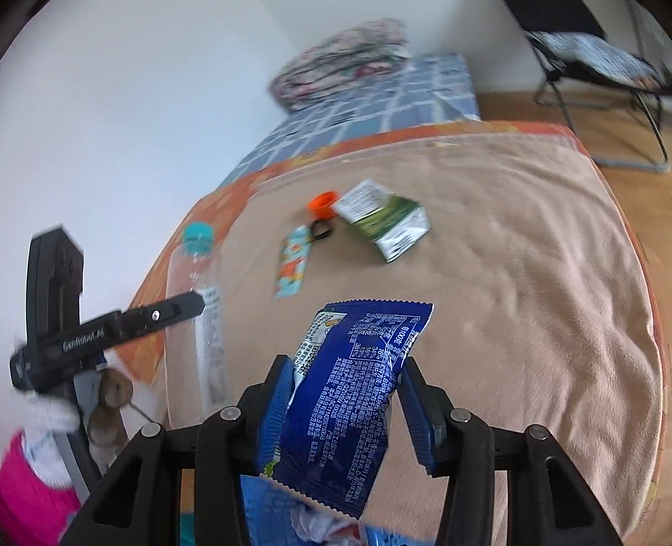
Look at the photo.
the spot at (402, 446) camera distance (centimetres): 18.1
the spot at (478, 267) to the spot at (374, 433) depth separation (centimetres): 15.6
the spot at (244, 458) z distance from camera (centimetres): 5.9
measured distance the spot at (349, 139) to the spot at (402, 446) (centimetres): 71.0
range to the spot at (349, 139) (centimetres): 68.8
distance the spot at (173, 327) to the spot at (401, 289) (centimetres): 21.7
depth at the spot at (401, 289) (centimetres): 27.1
